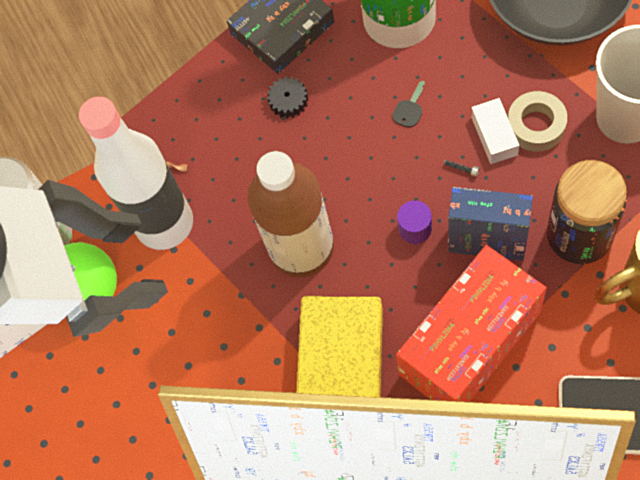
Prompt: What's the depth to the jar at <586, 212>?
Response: 97.7cm

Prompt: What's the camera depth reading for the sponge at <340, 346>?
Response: 103.0cm

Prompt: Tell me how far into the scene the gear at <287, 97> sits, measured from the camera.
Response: 115.6cm

